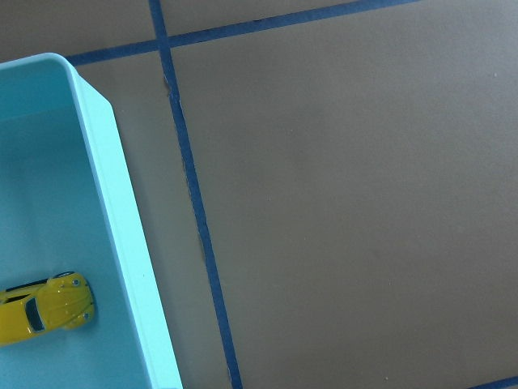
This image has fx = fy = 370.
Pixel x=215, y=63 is 0.0 centimeters above the tabletop.
